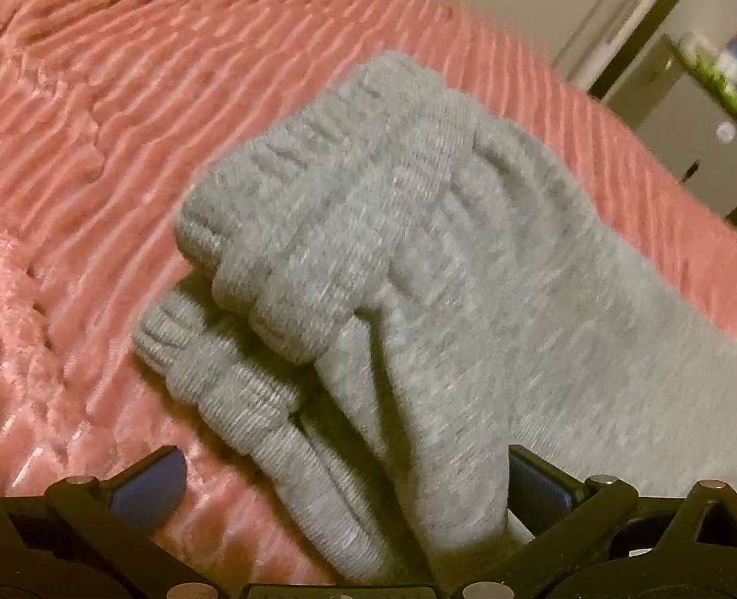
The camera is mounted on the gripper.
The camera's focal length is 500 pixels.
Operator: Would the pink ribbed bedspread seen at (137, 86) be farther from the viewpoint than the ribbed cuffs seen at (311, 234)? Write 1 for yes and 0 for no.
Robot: 1
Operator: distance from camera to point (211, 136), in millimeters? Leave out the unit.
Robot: 208
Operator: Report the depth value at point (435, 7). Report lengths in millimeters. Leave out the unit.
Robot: 366
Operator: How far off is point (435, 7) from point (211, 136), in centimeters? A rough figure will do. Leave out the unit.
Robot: 27
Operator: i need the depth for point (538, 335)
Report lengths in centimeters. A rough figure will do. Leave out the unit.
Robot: 18
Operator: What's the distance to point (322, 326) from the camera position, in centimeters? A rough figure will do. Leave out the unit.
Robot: 12
